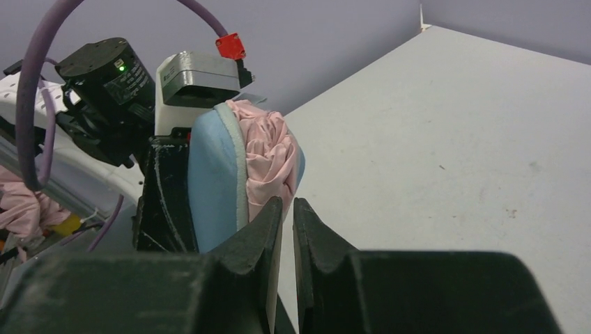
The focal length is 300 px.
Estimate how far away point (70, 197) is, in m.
0.678
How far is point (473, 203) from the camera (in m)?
0.455
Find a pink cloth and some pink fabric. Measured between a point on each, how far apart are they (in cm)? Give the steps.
Pink cloth: pixel (33, 212), depth ≈ 68.2 cm
Pink fabric: pixel (270, 140), depth ≈ 16.5 cm
Difference in the image plane ≈ 59.2 cm
Depth difference = 68.2 − 16.5 = 51.7 cm
Total distance = √(difference in the image plane² + depth difference²) = √(59.2² + 51.7²) = 78.6 cm
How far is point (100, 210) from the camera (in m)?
0.736
